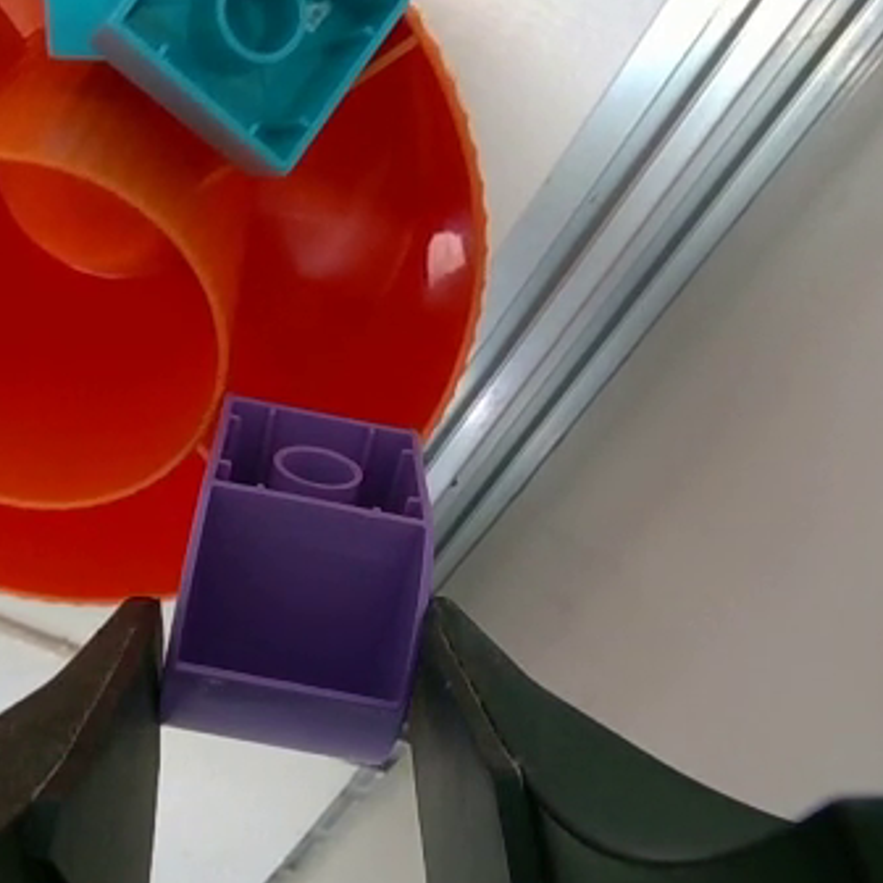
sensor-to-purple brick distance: 14cm
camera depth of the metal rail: 29cm
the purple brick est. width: 3cm
